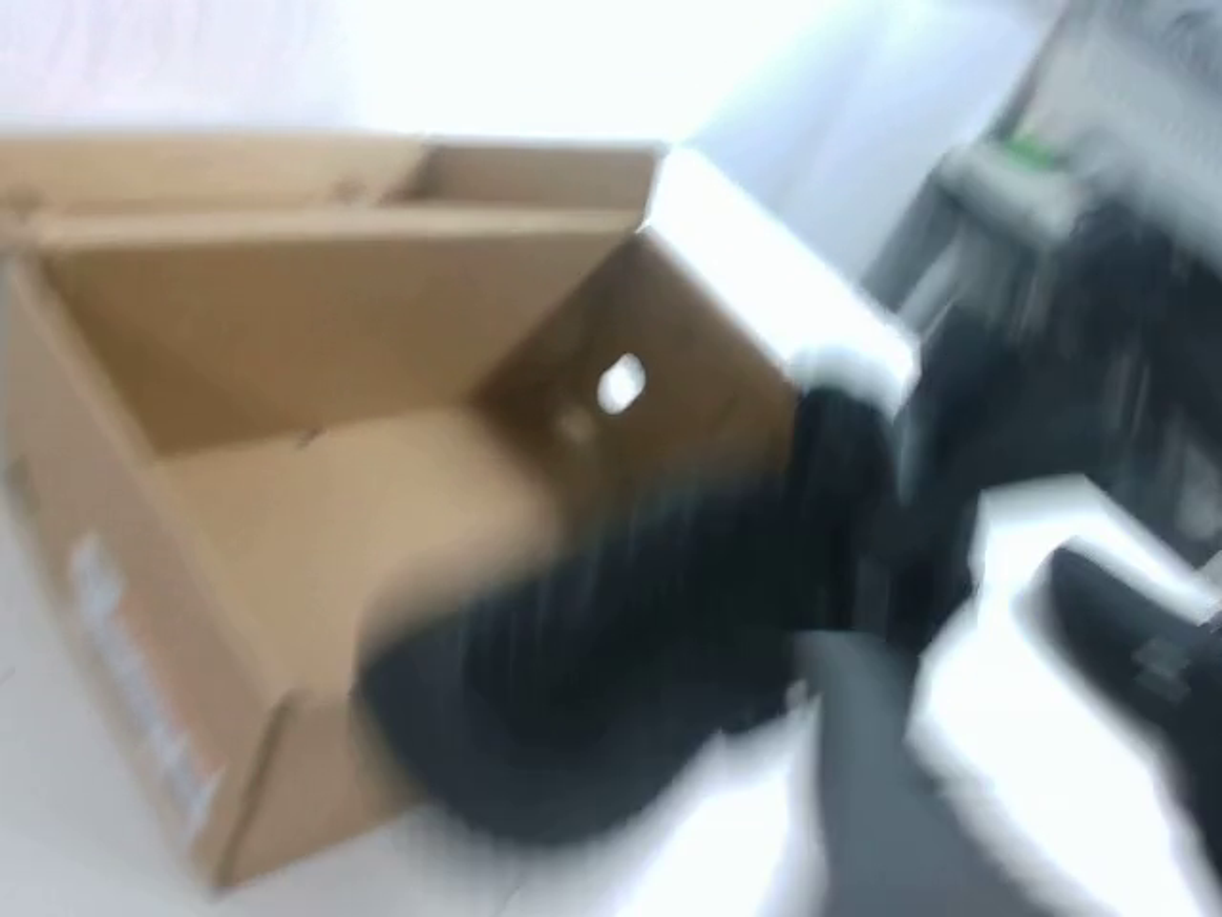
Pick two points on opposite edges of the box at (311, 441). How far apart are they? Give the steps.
Real span ≈ 32.5 cm
Opposite edges: (48, 576), (676, 256)
Span in pixels = √((676 - 48)² + (576 - 256)²) = 705 px
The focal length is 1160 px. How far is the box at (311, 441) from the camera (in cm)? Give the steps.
Distance from the camera = focal length · real span / span in pixels = 1160 · 32.5 / 705 = 53.5 cm
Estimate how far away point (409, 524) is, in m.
0.557
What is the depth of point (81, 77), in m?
0.587
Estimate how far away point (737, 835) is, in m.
0.506
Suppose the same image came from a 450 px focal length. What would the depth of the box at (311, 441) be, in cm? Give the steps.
Distance from the camera = focal length · real span / span in pixels = 450 · 32.5 / 705 = 20.7 cm
